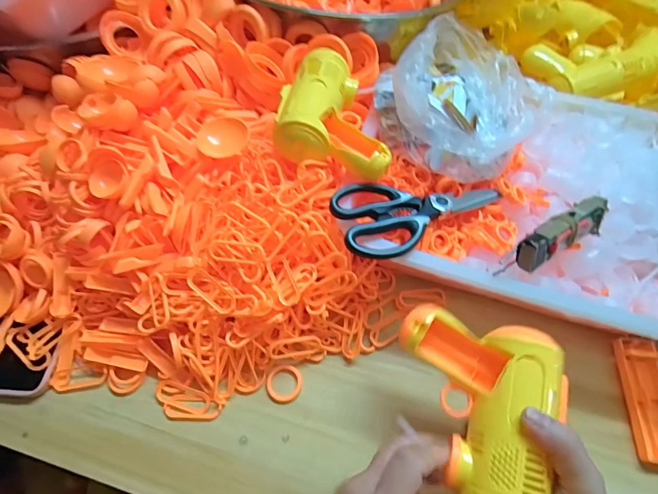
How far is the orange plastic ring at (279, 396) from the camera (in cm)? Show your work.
Opposite edges: (284, 365), (284, 404)
Actual span ≈ 3.8 cm
Apparent span = 404 - 365 = 39 px
Focal length ≈ 380 px
Distance from the camera = focal length · actual span / apparent span = 380 · 3.8 / 39 = 37.0 cm
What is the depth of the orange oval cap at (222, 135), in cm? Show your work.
Opposite edges: (196, 137), (248, 137)
Actual span ≈ 5.4 cm
Apparent span = 248 - 196 = 52 px
Distance from the camera = focal length · actual span / apparent span = 380 · 5.4 / 52 = 39.5 cm
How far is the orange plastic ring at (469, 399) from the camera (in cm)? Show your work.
Opposite edges: (440, 394), (470, 411)
Actual span ≈ 2.7 cm
Apparent span = √((470 - 440)² + (411 - 394)²) = 34 px
Distance from the camera = focal length · actual span / apparent span = 380 · 2.7 / 34 = 30.2 cm
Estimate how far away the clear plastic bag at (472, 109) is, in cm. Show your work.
Opposite edges: (381, 74), (504, 167)
Actual span ≈ 16.9 cm
Apparent span = √((504 - 381)² + (167 - 74)²) = 154 px
Distance from the camera = focal length · actual span / apparent span = 380 · 16.9 / 154 = 41.7 cm
